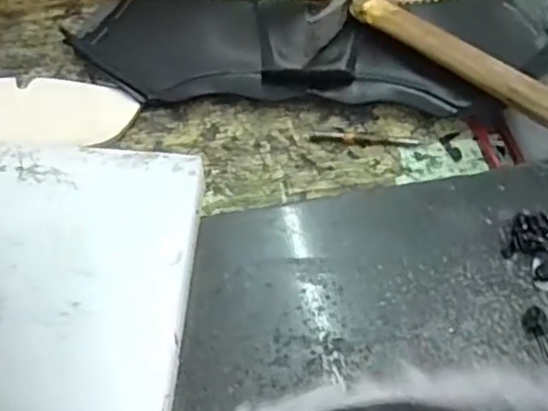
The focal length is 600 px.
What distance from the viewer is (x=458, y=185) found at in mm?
358

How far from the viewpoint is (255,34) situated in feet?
1.456

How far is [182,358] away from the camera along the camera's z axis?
0.302 meters

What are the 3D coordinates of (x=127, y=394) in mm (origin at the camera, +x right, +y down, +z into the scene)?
(-66, 85, 267)

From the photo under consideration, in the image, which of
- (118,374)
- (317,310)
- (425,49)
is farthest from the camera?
(425,49)

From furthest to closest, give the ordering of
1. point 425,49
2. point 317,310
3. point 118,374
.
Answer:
1. point 425,49
2. point 317,310
3. point 118,374

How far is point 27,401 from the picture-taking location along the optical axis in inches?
10.42

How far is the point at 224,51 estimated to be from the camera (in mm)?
437

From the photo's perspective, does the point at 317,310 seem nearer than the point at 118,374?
No

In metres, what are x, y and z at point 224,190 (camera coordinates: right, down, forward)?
(-0.032, -0.009, 0.387)

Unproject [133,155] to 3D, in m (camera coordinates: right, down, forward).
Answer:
(-0.076, -0.027, 0.332)

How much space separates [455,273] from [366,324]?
6.0cm

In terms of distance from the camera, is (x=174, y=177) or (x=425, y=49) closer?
(x=174, y=177)

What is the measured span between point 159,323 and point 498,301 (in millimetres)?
180

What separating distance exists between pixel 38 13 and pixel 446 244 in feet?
1.138

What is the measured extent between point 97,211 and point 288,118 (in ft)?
0.523

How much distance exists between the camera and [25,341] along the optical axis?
0.278m

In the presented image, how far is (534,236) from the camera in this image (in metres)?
0.336

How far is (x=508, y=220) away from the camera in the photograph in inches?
13.55

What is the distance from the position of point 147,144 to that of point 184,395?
18.2cm

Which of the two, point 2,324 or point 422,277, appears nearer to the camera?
point 2,324

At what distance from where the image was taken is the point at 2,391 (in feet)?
0.875

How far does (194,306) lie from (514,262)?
0.588 ft
